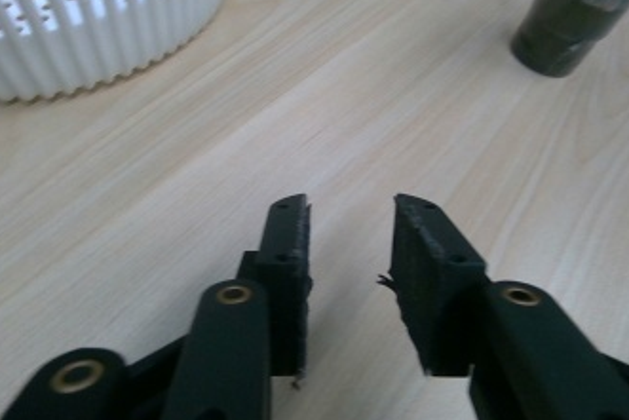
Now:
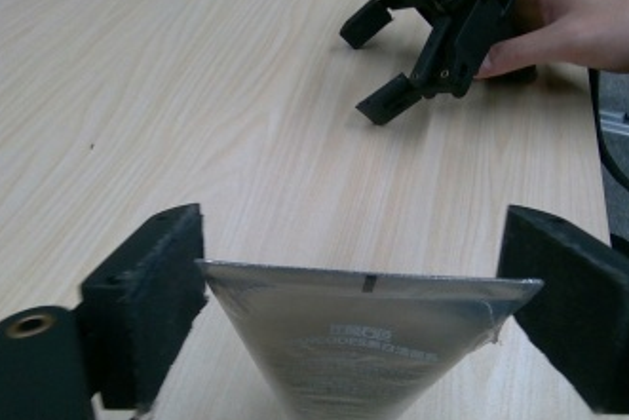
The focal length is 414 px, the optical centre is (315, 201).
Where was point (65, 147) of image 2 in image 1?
out of view
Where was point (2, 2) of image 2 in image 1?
out of view
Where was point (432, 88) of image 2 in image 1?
moved
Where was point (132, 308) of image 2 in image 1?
on the gripper
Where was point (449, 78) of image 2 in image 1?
moved
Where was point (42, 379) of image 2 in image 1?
on the gripper
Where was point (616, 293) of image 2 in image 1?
on the gripper
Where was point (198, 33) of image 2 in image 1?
out of view
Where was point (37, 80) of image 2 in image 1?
out of view
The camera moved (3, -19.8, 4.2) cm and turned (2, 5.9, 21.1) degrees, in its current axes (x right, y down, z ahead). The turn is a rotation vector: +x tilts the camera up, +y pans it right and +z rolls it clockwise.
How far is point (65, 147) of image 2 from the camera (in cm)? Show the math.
Match in image 1: out of view, so can't triangulate
Estimated depth ≈ 28.7 cm
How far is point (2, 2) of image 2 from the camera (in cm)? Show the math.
Match in image 1: out of view, so can't triangulate
Estimated depth ≈ 40.0 cm
